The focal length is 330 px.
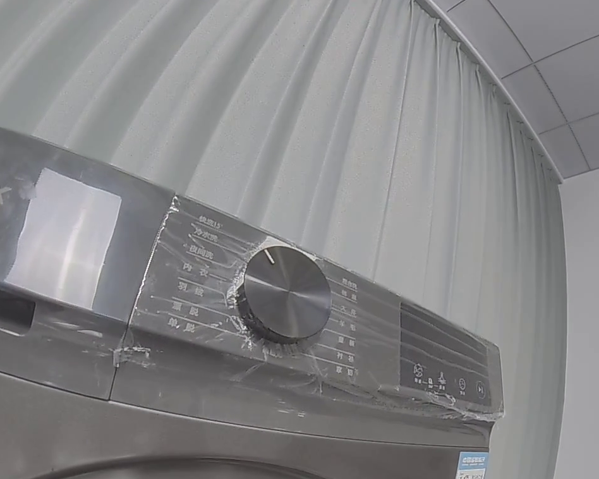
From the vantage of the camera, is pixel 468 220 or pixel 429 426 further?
pixel 468 220

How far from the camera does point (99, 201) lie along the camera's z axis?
176mm

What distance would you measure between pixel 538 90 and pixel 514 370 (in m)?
2.225

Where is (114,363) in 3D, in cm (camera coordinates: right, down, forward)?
(-9.6, 5.8, 14.9)

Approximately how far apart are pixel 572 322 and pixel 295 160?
247.0 centimetres

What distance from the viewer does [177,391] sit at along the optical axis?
159 millimetres

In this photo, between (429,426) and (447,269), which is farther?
(447,269)

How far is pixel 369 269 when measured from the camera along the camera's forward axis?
3.296 ft

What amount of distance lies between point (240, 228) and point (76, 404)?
14.0 centimetres

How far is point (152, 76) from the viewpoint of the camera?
2.740 feet

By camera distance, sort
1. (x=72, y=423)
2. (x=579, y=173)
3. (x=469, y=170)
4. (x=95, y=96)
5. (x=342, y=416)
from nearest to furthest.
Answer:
(x=72, y=423) → (x=342, y=416) → (x=95, y=96) → (x=469, y=170) → (x=579, y=173)

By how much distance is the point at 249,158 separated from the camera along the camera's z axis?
0.908 meters

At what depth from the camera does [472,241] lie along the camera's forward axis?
1.401m

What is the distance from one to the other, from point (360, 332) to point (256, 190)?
0.704 metres

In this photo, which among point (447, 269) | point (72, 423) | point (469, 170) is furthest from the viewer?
point (469, 170)

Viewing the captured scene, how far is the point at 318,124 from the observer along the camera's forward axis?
1.091 m

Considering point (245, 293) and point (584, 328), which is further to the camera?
point (584, 328)

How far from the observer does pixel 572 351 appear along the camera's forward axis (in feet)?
6.110

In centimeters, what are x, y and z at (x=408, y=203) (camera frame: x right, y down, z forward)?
(40.3, -14.7, 121.8)

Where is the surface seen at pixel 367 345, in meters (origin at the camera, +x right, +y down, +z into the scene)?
(0.049, 0.077, 0.228)

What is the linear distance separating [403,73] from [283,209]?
1.080m

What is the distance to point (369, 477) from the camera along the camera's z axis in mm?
199

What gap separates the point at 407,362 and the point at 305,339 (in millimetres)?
100
